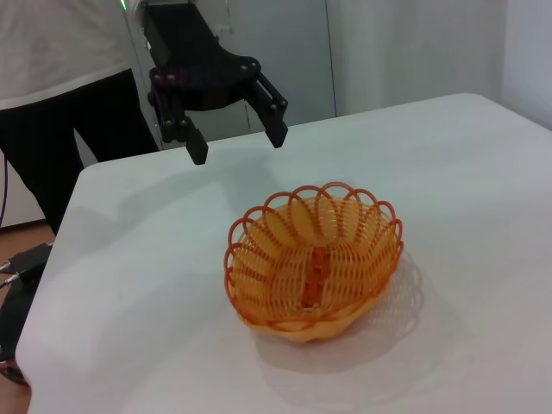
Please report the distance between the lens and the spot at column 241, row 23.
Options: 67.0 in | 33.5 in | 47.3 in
67.0 in
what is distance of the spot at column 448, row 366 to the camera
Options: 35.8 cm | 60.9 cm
35.8 cm
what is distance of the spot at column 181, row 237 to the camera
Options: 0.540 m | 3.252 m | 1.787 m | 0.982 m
0.540 m
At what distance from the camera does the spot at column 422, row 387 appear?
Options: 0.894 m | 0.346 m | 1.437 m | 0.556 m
0.346 m
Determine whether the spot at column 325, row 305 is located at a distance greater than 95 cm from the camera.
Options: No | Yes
No
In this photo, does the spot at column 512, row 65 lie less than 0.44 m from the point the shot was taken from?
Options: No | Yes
No
